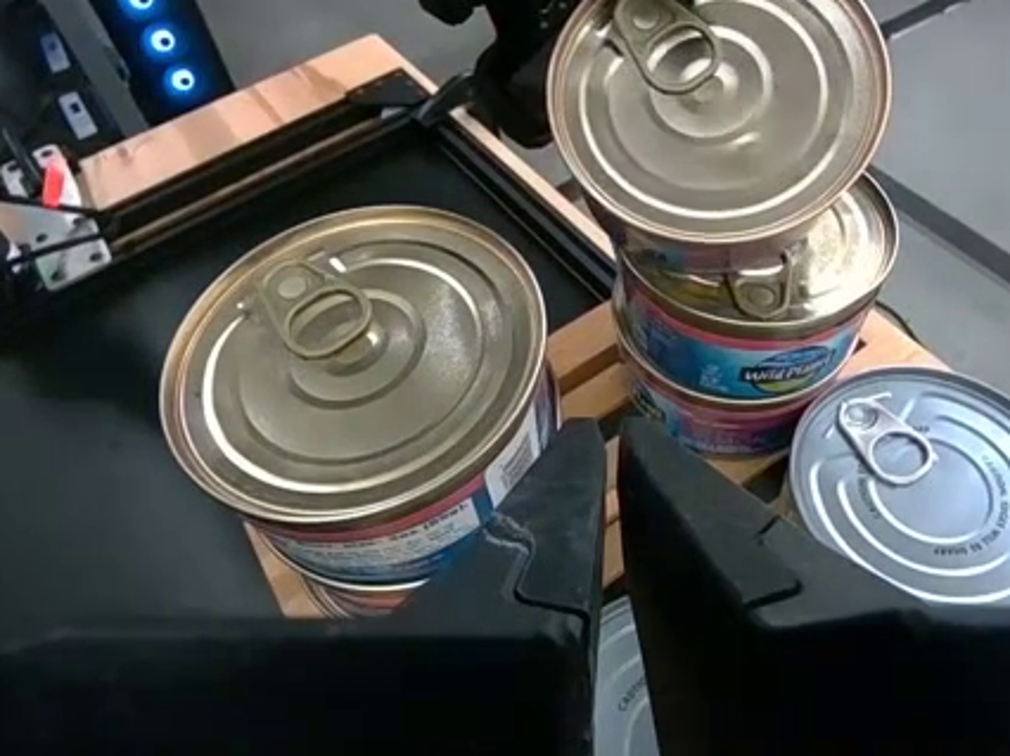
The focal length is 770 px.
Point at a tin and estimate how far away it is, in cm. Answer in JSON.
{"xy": [719, 74], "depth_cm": 19.9}
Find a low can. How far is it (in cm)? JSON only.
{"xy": [724, 427], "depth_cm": 26.0}
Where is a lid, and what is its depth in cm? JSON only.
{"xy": [935, 477], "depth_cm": 23.7}
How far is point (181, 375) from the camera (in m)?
0.170
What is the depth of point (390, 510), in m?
0.150
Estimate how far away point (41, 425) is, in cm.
53.5
